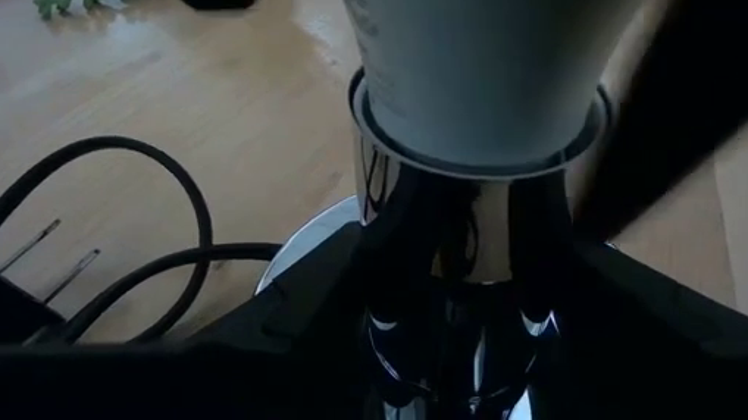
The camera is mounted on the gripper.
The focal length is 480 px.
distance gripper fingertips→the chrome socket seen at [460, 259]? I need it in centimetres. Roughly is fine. The distance separating the chrome socket seen at [460, 259] from the fingertips is 3 cm.
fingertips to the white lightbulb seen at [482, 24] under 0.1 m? yes
